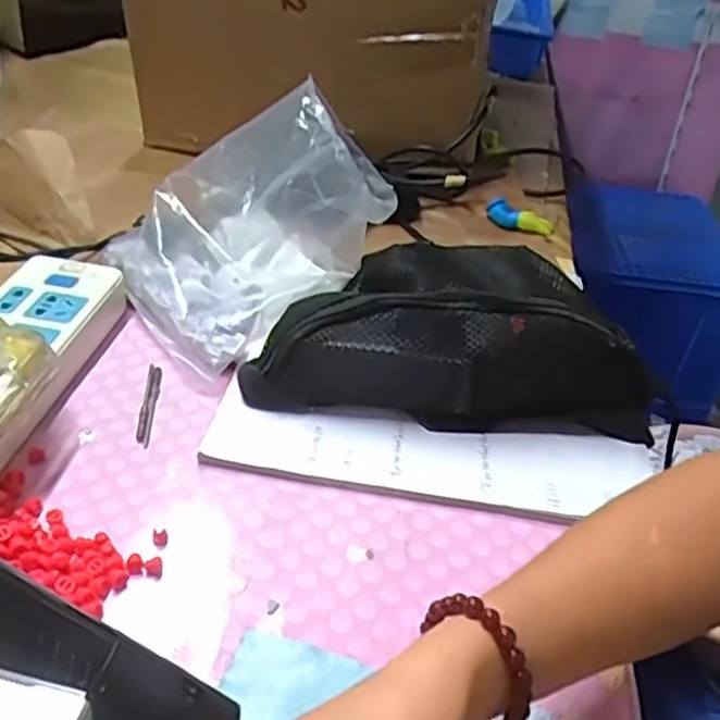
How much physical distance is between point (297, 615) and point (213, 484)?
0.354ft

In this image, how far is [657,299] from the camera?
1.74 metres

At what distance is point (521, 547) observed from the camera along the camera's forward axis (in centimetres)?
45.6

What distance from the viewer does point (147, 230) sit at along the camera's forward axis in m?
0.69

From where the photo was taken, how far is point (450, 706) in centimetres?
25.0

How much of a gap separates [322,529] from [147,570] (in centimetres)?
10.2

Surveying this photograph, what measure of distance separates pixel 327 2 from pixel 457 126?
0.823ft

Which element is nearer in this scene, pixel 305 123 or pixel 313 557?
pixel 313 557

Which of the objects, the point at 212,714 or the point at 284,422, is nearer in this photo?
the point at 212,714

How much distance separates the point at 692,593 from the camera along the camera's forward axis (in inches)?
13.02

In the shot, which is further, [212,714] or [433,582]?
[433,582]

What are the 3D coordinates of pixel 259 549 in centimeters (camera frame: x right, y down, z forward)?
(-5.8, 10.9, 44.0)

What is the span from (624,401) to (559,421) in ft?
0.15

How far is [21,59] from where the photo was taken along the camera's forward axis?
1.29 m

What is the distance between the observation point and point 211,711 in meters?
0.32

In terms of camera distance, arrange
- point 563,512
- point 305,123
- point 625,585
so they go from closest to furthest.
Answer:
point 625,585, point 563,512, point 305,123

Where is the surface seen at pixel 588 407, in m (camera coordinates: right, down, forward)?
(0.155, 0.032, 0.518)

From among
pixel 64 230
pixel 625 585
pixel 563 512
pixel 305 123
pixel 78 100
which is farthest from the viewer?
pixel 78 100

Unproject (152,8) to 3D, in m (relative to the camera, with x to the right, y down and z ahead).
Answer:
(-0.246, -0.417, 0.909)

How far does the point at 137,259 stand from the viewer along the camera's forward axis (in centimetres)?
65.5

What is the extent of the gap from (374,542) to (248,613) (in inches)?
3.36

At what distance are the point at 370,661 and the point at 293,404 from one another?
20.2 cm

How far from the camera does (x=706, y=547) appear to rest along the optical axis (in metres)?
0.34
